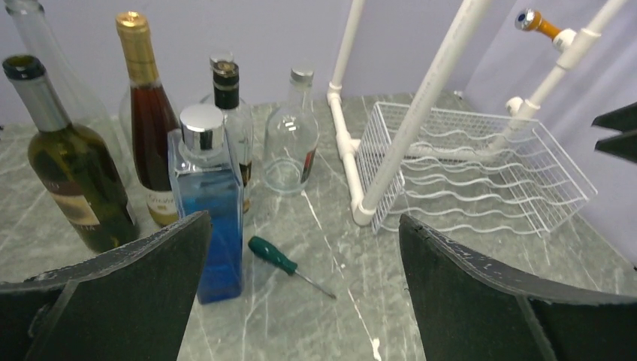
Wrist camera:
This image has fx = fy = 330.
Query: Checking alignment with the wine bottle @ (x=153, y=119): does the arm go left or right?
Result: Left
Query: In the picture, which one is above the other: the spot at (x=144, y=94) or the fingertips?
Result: The spot at (x=144, y=94)
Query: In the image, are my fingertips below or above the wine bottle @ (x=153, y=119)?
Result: Below
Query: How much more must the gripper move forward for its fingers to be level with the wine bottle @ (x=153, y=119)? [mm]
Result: Approx. 213 mm
